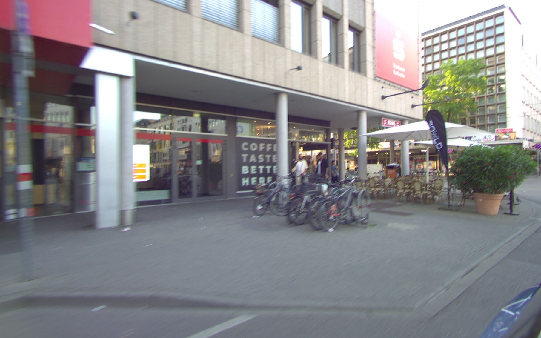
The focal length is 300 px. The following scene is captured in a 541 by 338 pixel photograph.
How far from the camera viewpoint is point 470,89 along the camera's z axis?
28854 millimetres

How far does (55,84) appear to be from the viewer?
756 cm

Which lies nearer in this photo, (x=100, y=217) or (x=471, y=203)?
(x=100, y=217)

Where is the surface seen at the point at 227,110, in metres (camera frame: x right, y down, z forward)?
(-1.81, -2.36, 12.35)

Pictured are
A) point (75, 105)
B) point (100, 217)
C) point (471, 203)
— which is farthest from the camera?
point (471, 203)

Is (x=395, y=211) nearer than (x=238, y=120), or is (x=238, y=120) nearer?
(x=395, y=211)

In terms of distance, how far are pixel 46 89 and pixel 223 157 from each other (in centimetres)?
610

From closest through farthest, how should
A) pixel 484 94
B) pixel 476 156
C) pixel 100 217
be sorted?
pixel 100 217 → pixel 476 156 → pixel 484 94

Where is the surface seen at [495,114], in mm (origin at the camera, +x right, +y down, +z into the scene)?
(25130, -5820, 32744)

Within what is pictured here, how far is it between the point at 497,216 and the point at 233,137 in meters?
9.30

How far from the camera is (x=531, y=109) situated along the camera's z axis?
37.1 metres

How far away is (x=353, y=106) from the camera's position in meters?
13.1

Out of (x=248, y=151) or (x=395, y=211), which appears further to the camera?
(x=248, y=151)

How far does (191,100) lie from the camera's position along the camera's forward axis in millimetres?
11310

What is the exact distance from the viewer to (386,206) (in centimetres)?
952

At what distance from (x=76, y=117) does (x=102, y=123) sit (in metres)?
3.32

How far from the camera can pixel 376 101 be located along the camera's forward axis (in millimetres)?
13749

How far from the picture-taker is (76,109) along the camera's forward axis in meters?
9.15

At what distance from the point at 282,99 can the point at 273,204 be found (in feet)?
12.4

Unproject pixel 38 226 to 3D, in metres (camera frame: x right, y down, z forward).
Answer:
(-5.36, 1.27, 6.93)

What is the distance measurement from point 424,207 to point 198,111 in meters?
8.90

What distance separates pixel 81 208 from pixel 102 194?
10.3 feet

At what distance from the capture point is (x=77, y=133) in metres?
9.01
